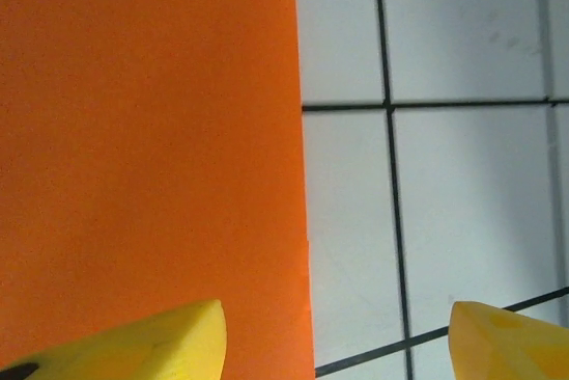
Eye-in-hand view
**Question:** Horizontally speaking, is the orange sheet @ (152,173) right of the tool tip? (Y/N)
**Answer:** N.

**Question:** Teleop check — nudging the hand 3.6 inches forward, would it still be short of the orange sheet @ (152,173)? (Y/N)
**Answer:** N.

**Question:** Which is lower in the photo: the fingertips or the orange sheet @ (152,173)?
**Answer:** The fingertips.

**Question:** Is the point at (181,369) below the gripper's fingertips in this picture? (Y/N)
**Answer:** Y.

